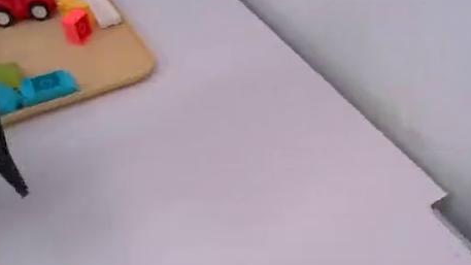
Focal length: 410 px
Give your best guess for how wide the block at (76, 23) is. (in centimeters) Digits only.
3.2
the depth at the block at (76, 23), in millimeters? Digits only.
522
